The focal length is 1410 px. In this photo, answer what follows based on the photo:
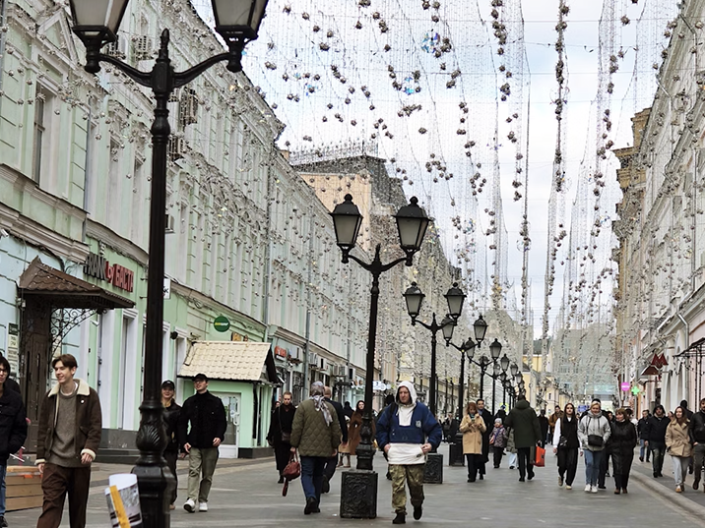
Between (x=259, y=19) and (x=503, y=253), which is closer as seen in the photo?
(x=259, y=19)

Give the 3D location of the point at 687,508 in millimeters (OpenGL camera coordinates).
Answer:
(5116, -3741, -21382)

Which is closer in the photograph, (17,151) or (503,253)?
(17,151)

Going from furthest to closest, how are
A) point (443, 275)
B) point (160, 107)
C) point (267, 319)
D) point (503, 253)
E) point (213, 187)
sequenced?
1. point (443, 275)
2. point (267, 319)
3. point (213, 187)
4. point (503, 253)
5. point (160, 107)

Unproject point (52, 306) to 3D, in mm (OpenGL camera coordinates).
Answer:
(-5925, -840, -28133)

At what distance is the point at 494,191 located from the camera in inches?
1038

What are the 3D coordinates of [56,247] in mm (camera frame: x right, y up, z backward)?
(-5928, 333, -28550)

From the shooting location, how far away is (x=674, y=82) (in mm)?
51195

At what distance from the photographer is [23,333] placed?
88.2 ft

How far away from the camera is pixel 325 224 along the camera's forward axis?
6693 cm

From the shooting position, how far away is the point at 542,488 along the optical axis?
27.3m

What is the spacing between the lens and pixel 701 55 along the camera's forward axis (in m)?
43.1

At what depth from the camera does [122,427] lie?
35248 millimetres

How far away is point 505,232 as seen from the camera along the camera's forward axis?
1330 inches

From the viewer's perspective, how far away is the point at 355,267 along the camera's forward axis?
3018 inches

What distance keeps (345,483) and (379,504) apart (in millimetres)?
3079

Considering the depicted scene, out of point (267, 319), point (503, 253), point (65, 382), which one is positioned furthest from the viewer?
point (267, 319)

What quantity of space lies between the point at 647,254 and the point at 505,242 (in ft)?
112

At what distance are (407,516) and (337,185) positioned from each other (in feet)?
186

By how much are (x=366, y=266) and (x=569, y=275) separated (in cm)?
2259

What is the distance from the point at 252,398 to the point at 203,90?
32.0 feet

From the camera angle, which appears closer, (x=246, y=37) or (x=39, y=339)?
(x=246, y=37)

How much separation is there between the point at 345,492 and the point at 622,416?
9.31 meters
